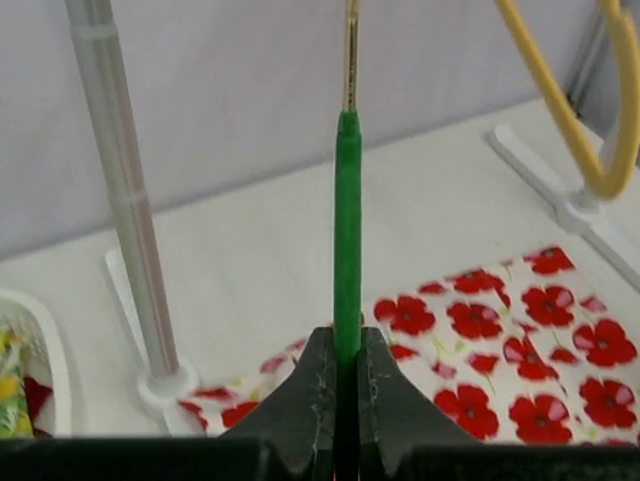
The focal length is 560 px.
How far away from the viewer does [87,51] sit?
28.7 centimetres

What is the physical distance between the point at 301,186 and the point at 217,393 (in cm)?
31.0

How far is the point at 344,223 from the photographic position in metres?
0.13

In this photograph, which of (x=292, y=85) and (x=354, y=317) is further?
(x=292, y=85)

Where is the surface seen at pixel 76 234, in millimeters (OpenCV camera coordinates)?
(-281, -7, 669)

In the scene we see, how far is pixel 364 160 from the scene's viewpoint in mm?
779

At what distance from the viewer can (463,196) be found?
0.73 m

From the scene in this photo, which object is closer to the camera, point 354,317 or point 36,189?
point 354,317

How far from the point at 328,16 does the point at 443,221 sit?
274mm

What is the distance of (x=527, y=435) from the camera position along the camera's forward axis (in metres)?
0.51

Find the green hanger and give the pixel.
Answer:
[347, 213]

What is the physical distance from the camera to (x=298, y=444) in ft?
0.25

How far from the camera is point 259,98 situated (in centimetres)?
66.5

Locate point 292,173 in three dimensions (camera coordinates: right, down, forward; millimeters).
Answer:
(-35, -88, 756)

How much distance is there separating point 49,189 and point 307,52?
1.040 feet

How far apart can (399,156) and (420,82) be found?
0.333 ft

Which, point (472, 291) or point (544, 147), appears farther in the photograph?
point (544, 147)

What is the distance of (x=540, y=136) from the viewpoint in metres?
0.83
